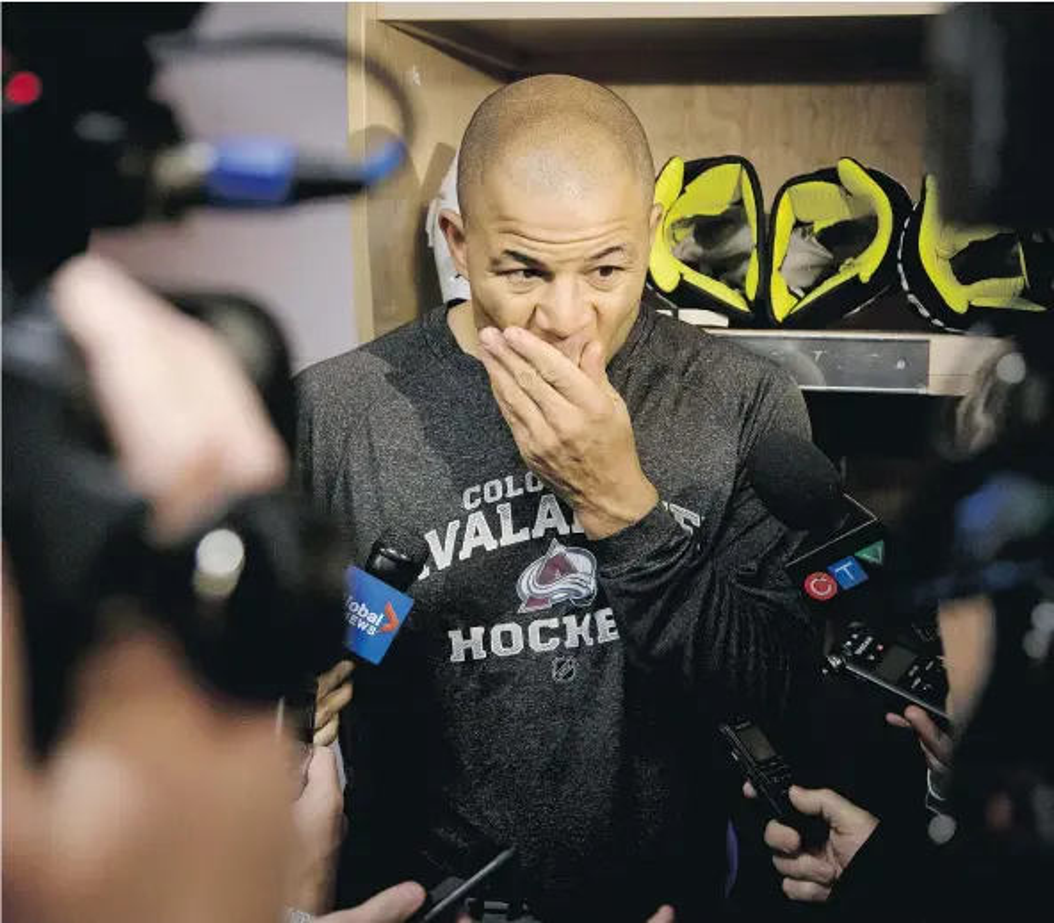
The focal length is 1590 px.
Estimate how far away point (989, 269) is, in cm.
120.7
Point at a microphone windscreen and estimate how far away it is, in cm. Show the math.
Location: (794, 481)
Endpoints: (759, 439), (832, 521)
Size in pixels = √((832 - 759)² + (521 - 439)²) = 110 px
Actual size ≈ 7.0 cm
Depth = focal length · actual size / size in pixels = 1590 · 7.0 / 110 = 101.2 cm
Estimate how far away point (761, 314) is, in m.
1.25
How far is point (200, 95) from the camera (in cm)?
101.2
